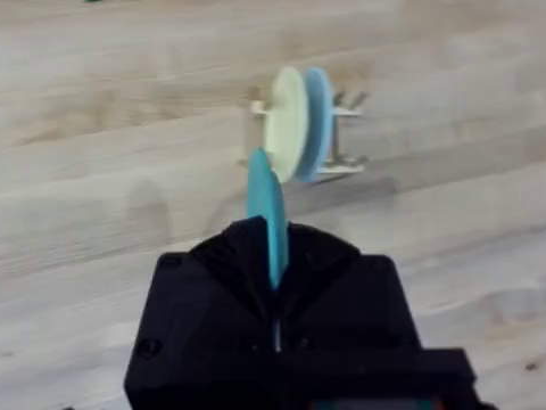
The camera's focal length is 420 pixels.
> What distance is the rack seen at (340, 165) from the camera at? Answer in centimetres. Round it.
About 48 centimetres.
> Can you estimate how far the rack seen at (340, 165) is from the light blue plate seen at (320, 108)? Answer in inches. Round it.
About 4 inches.
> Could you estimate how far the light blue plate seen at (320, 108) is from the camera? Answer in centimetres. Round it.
I'd say 38 centimetres.
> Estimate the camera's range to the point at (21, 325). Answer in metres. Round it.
Approximately 0.43 metres.
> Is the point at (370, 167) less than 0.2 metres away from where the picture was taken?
Nope.
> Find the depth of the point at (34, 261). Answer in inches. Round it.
Looks like 17 inches.
